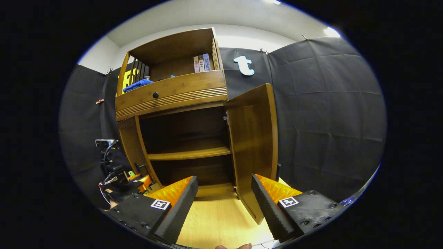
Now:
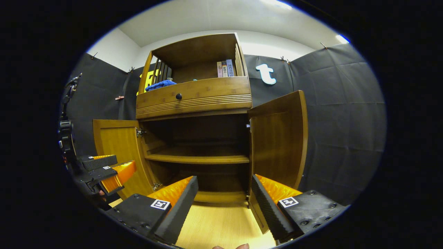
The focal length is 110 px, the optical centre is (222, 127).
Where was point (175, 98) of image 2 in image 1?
[152, 96]
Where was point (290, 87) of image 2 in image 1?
[269, 77]
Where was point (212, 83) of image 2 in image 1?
[188, 79]
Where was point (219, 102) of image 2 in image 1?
[195, 97]
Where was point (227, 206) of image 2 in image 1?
[217, 199]
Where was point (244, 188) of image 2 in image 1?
[230, 179]
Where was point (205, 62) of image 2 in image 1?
[182, 57]
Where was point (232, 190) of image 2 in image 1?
[219, 182]
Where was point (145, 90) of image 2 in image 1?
[123, 92]
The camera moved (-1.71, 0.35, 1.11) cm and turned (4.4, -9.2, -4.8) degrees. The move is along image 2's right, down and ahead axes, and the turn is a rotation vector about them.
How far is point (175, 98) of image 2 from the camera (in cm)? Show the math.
Same point in image 1: (152, 96)
Lens distortion: too large to triangulate
Estimated depth ~ 41.7 cm
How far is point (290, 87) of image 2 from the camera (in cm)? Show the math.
Same point in image 1: (269, 77)
Lens distortion: too large to triangulate
Estimated depth ~ 91.4 cm
